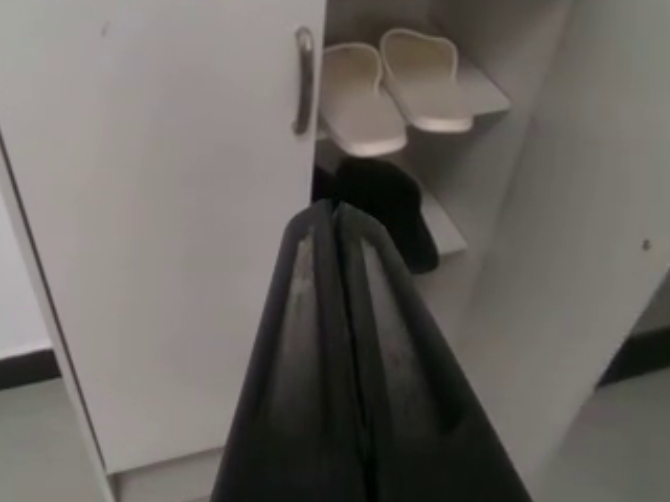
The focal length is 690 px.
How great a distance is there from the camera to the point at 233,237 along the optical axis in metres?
0.60

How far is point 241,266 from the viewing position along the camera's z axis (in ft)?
2.08

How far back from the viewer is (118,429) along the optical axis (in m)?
0.74

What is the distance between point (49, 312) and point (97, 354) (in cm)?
8.4

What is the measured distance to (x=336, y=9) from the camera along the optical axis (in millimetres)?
797

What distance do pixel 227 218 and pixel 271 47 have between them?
0.526 ft

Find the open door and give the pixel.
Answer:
[650,203]

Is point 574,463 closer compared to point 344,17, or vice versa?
point 344,17

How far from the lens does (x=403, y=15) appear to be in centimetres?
83.8

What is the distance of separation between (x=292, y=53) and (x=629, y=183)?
0.32m

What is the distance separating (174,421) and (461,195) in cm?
43.3

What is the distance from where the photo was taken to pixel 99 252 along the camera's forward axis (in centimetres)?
55.0

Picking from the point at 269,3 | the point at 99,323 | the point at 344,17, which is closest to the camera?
the point at 269,3

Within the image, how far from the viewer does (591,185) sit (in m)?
0.65

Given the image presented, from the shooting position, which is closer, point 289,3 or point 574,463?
point 289,3

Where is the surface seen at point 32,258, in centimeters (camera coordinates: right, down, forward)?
(-23.8, 0.6, 52.1)

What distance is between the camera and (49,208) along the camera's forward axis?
50.0 centimetres

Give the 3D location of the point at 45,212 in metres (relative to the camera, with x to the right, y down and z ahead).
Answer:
(-0.219, -0.029, 0.501)
